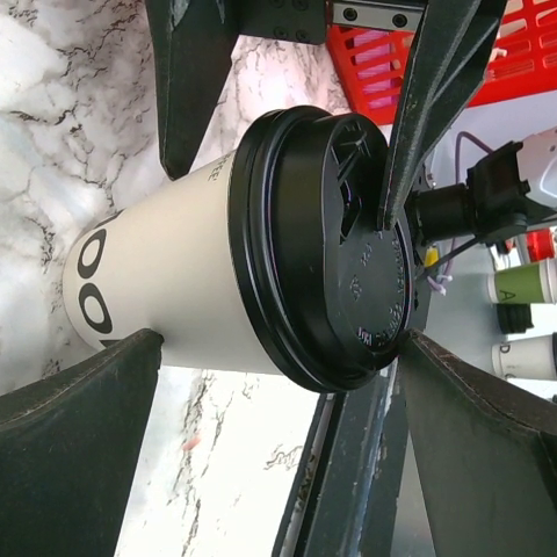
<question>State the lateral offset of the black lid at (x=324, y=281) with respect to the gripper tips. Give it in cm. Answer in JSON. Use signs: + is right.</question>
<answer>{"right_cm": 1.3}</answer>
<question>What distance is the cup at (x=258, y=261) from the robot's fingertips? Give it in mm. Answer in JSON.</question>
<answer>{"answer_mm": 46}</answer>
